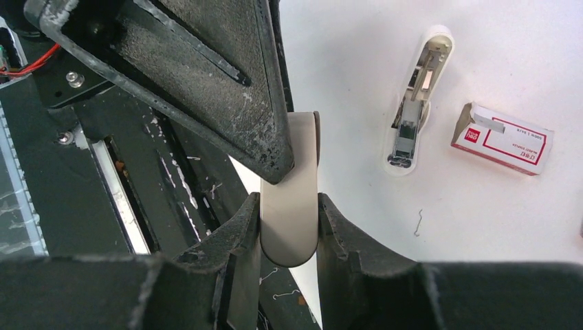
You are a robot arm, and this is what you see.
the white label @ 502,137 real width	3.8 cm
